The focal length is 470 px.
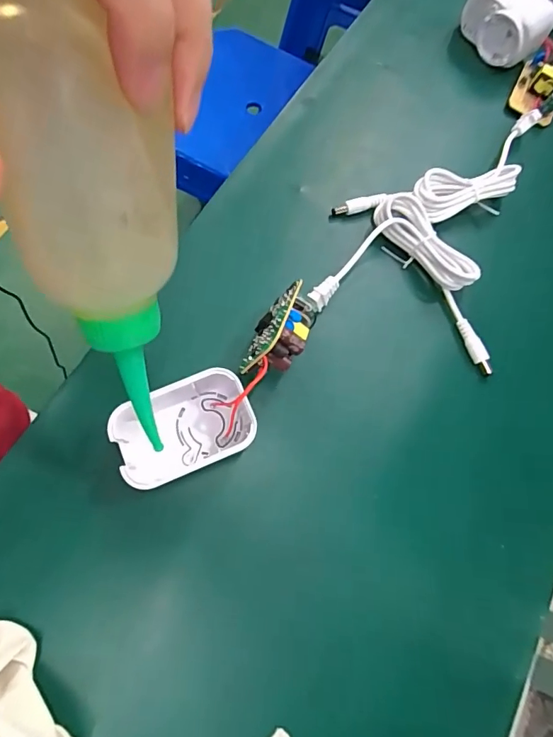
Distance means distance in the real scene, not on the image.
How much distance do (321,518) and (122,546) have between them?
0.449 ft

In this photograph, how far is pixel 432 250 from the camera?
311mm

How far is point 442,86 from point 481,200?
5.19 inches

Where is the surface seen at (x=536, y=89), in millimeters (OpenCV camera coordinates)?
(212, -228, 385)

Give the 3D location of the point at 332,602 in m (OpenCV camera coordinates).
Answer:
(0.036, 0.151, 0.314)

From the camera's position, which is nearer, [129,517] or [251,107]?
[129,517]

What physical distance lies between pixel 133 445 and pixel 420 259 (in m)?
0.22

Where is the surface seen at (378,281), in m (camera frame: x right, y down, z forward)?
(0.069, -0.059, 0.320)

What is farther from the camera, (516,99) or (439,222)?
(516,99)

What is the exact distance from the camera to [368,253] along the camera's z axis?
1.059 feet

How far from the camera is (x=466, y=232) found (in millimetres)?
350

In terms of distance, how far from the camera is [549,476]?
0.30 metres

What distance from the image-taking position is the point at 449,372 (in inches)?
12.33

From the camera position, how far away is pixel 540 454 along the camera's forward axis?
302 mm

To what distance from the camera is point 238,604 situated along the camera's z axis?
0.32 meters

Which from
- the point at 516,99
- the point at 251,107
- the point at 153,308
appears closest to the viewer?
the point at 153,308

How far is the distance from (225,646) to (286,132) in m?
0.35

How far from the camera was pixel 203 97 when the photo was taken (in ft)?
2.88

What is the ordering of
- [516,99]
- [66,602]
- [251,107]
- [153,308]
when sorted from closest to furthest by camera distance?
[153,308] < [66,602] < [516,99] < [251,107]

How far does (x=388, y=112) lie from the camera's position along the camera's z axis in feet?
1.23

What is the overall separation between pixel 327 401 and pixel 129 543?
16.5cm

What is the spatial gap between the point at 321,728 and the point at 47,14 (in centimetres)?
35.1

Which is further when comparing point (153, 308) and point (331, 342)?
point (331, 342)
